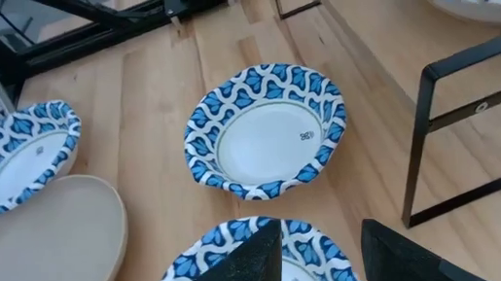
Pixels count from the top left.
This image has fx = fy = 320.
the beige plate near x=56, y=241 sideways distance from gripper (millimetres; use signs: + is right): -290
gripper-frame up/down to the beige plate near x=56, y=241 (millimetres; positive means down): 142
